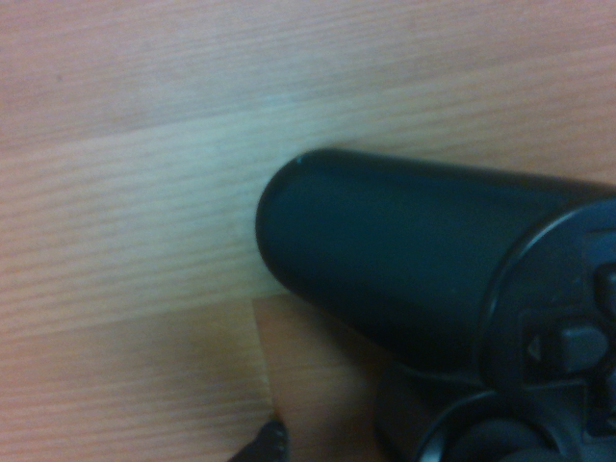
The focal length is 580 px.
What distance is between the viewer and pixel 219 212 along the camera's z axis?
120mm

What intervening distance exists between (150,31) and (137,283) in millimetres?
51

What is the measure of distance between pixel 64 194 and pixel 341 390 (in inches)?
2.79

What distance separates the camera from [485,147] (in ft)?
0.388

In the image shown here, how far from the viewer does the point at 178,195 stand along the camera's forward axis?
0.119 meters

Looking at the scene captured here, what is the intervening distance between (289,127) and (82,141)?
41 millimetres

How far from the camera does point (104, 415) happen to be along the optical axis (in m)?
0.127

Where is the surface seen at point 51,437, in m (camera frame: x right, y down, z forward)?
(-0.056, 0.046, 0.128)

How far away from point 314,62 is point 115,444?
92mm

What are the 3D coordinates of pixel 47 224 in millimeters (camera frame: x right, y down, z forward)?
(-53, 0, 120)

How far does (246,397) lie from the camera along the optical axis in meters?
0.127

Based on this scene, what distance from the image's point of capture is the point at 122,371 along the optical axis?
125mm

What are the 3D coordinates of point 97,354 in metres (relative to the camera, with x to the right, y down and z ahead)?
(-0.045, 0.027, 0.125)

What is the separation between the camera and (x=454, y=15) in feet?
0.375

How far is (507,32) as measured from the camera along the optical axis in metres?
0.115

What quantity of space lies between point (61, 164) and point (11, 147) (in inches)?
0.40

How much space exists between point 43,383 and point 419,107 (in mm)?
98

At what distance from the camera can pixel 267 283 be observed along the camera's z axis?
0.123 m
